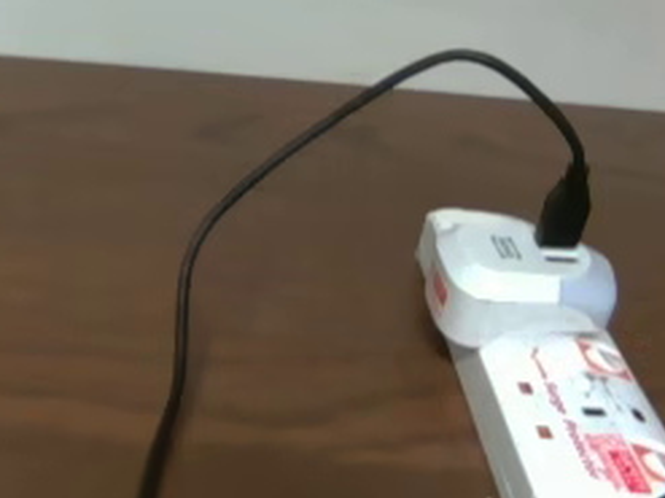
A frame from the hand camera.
The scene depth at point (216, 297) is 390 millimetres.
The actual distance between point (195, 300) and point (265, 57) is close to 256 millimetres.
The photo places point (195, 300) at a depth of 386 millimetres.
In camera coordinates, point (596, 117) has a depth of 620 millimetres.
The depth of point (111, 57) is 580 millimetres.
